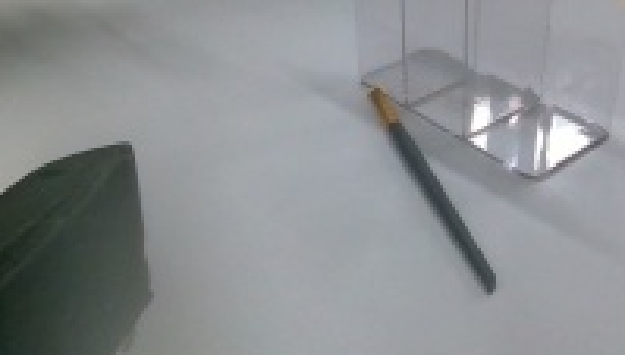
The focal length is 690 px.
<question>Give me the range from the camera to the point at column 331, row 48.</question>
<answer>Around 411 mm.</answer>
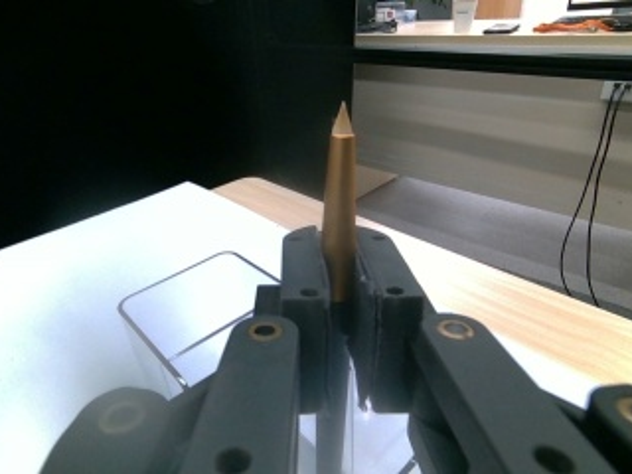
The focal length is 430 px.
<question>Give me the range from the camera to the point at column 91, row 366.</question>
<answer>Around 290 mm.</answer>
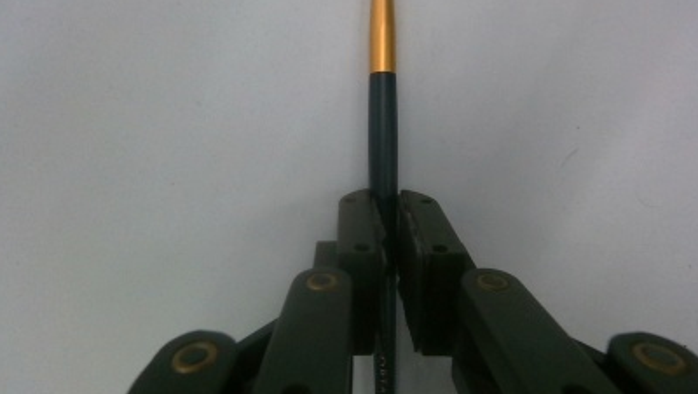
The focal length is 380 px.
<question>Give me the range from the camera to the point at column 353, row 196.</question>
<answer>Around 102 mm.</answer>
